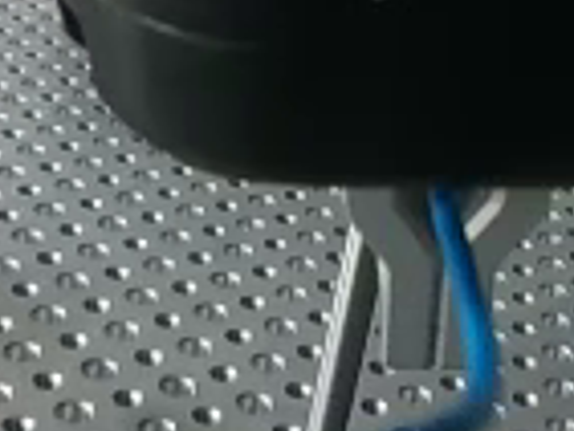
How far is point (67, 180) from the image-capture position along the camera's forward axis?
1.344 feet

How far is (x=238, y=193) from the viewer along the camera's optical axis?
421 mm

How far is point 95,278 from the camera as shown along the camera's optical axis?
35.3 centimetres

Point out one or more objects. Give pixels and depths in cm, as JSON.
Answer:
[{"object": "thin upright post", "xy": [331, 380], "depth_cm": 22.9}]

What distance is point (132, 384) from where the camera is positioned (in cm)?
30.9

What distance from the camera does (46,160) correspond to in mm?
419

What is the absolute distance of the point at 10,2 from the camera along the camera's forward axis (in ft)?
1.86

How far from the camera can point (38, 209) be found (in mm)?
390

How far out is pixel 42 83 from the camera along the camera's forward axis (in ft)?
1.59

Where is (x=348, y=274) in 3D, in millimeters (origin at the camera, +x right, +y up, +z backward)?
(11, -11, -219)
